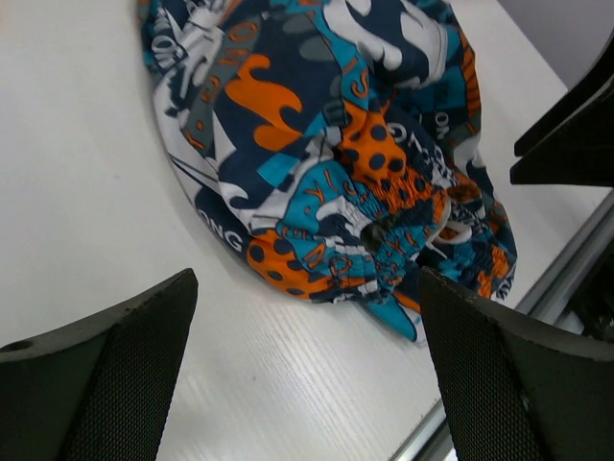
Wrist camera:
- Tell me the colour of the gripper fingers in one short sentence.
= The gripper fingers are black.
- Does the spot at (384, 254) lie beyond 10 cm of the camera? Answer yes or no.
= yes
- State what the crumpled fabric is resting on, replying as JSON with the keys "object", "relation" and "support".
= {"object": "crumpled fabric", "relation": "on", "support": "white tabletop"}
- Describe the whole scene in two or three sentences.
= A crumpled piece of patterned fabric, printed with lettering and bold shapes in several colours, lies on a pale, flat surface. Dark gripper parts reach into view from the bottom corners and the right side. The edge of the surface runs diagonally along the right of the photo.
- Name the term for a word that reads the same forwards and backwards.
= A palindrome
